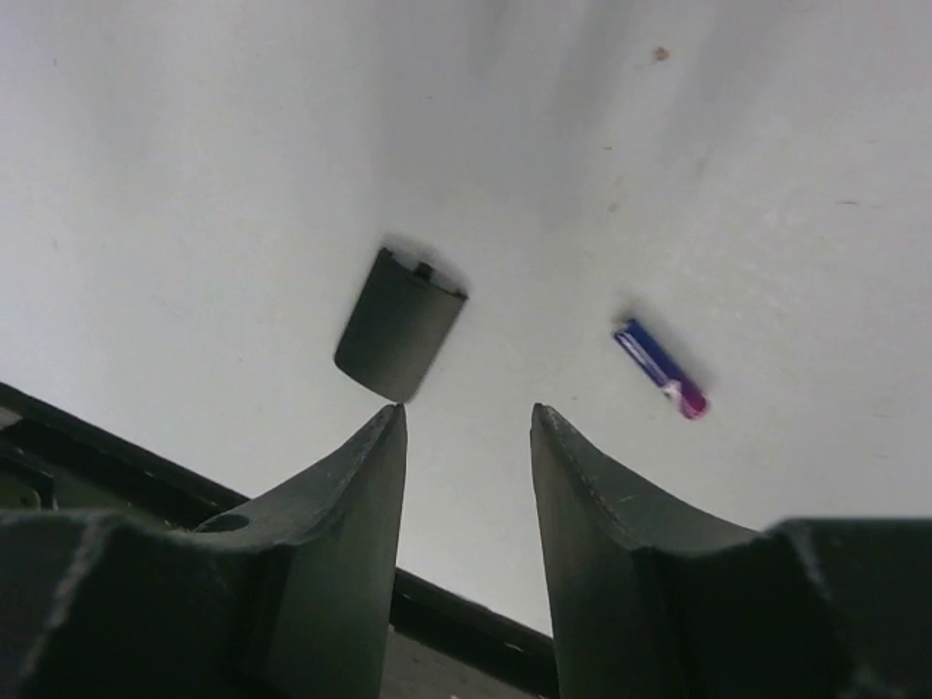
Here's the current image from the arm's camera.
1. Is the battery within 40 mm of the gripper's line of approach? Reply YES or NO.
NO
